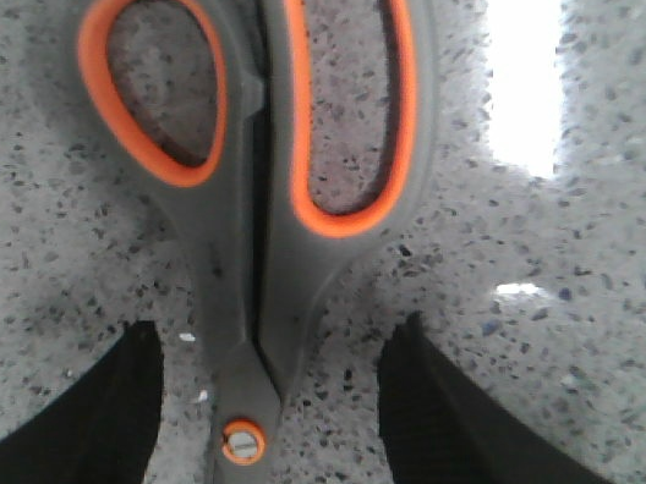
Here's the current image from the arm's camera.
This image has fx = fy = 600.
**Question:** How far would my fingertips travel in a straight line to get to the scissors? (Unit: inches) A rough figure will do.
**Answer:** 1 inch

